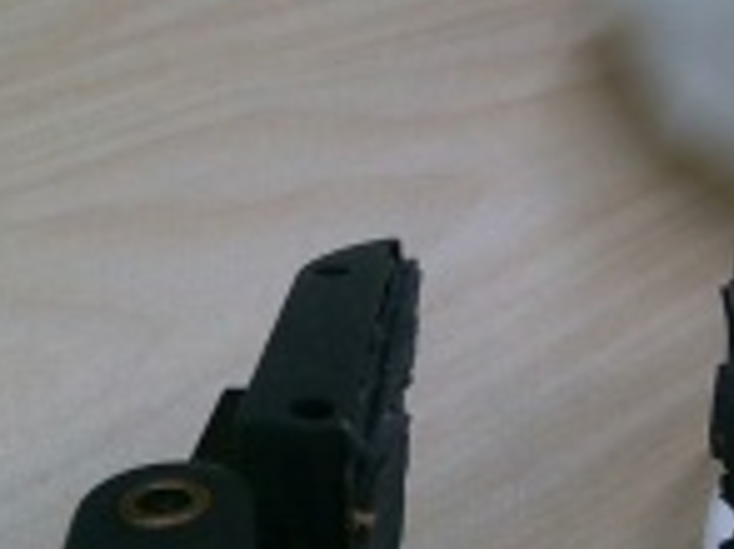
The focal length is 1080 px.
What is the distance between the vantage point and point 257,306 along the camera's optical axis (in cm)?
16.2

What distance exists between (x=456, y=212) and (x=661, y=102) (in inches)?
1.94

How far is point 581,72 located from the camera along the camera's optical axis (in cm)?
19.8

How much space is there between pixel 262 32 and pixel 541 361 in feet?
0.258

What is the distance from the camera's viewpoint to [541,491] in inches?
5.91

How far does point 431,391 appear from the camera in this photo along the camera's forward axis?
157 mm

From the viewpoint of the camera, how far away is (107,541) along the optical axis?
0.069m

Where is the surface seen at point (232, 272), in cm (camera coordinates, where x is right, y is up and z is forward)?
(-2.0, 0.0, 16.5)

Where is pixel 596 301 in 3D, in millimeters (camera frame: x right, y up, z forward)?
(37, -4, 169)

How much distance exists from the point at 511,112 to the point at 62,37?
7.8 cm

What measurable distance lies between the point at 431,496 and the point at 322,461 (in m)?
0.076

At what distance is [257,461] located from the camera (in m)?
0.076

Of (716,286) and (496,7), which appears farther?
(496,7)

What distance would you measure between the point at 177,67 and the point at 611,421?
0.307 feet

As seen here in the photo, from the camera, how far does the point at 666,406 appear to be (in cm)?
16.0

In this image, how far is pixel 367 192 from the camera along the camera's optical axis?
0.579ft

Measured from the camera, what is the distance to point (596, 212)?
7.09 inches

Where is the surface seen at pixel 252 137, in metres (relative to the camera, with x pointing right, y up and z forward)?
(-0.018, 0.023, 0.180)
